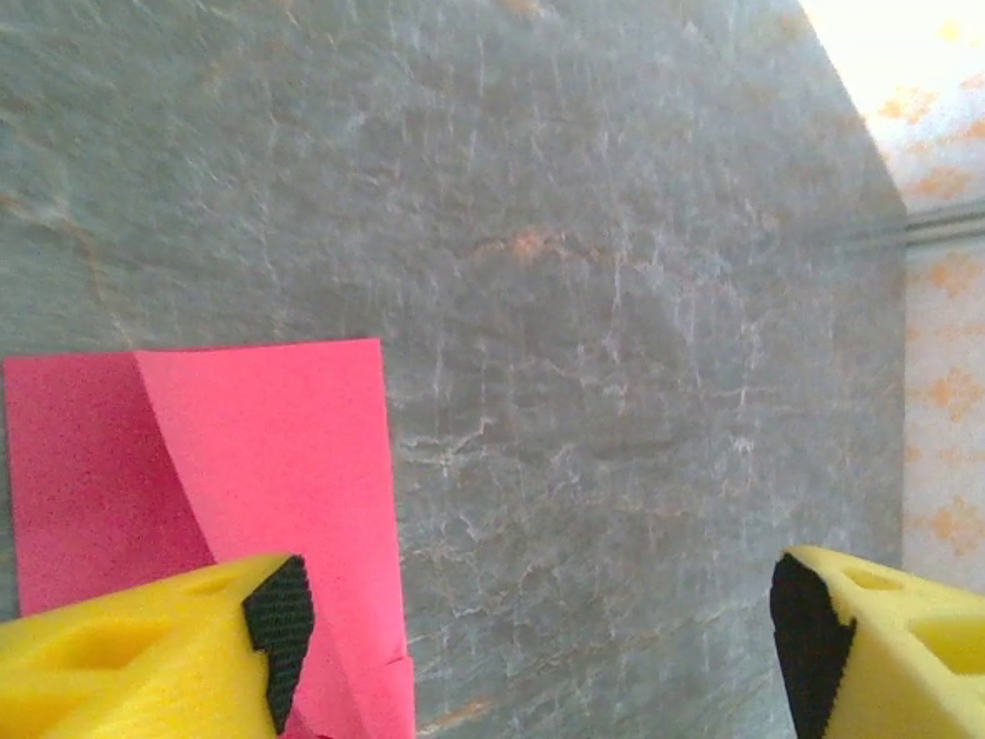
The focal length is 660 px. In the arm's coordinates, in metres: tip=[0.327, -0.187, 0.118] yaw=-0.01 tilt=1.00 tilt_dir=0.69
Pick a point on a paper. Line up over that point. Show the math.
Paper: pixel (160, 464)
Going straight down, the gripper lands at: (215, 517)
Offset right in the picture ≈ -0.013 m
Offset up in the picture ≈ 0.013 m
Picture right, in the arm's axes = (cos(yaw), sin(yaw)) = (cos(-0.01), sin(-0.01)) = (1.000, -0.010)
Picture up, in the arm's axes = (-sin(yaw), cos(yaw)) = (0.010, 1.000)
Move = offset right · picture right + offset up · picture up = -0.013 · (1.000, -0.010) + 0.013 · (0.010, 1.000) = (-0.013, 0.013) m
New position = tip + move = (0.327, -0.187) + (-0.013, 0.013) = (0.314, -0.174) m
Distance to move = √((-0.013)² + 0.013²) = 0.018 m
Lined up before the move (within 0.02 m)? 0.018 < 0.02, so yes
